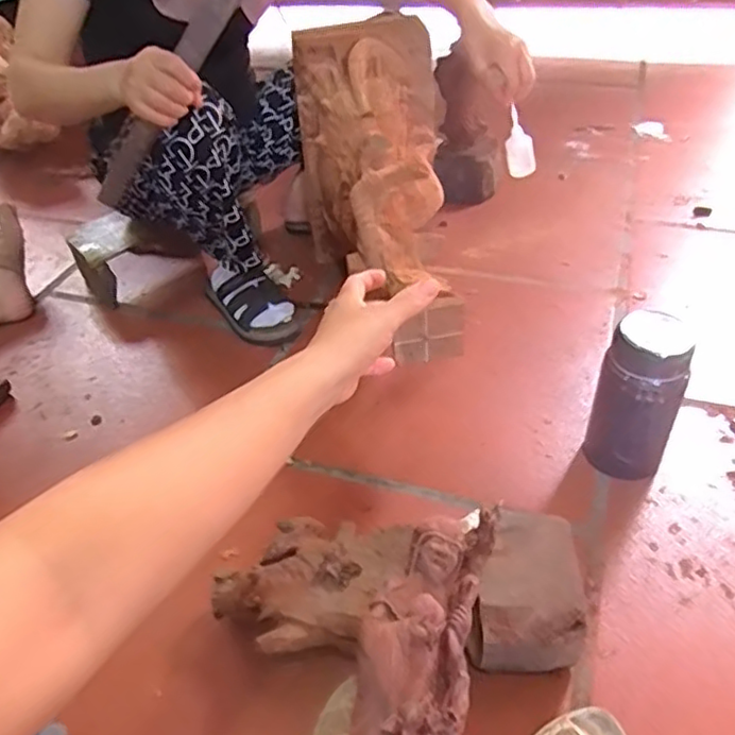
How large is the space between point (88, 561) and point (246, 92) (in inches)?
39.08

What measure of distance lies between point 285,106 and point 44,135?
2.448ft

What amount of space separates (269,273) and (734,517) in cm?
86.0

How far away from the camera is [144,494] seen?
0.327 meters

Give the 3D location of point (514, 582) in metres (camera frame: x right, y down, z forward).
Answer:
(0.147, 0.215, 0.666)

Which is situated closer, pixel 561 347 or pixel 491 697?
pixel 491 697

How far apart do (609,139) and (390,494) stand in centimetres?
112.6

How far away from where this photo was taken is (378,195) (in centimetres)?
89.4

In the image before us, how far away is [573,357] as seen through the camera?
3.458 feet

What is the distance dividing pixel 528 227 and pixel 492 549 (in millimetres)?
822

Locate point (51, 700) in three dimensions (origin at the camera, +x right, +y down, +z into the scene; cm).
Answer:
(-13.0, 13.7, 27.5)

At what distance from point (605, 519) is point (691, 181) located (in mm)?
920

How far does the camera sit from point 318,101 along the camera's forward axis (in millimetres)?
1039

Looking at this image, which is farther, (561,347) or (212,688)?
(561,347)

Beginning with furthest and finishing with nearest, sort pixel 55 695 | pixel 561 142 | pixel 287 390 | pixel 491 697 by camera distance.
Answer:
pixel 561 142
pixel 491 697
pixel 287 390
pixel 55 695

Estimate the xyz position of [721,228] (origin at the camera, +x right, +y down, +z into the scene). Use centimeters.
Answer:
(68.5, -26.8, 129.1)

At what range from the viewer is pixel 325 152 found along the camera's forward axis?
1.044 metres

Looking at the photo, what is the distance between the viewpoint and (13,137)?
157.1 centimetres

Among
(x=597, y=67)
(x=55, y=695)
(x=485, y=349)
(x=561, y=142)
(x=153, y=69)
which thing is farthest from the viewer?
(x=597, y=67)

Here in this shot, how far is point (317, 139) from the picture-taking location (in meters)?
1.051

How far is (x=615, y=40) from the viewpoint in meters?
1.926

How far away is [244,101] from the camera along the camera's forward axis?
1123 mm

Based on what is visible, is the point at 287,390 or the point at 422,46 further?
the point at 422,46
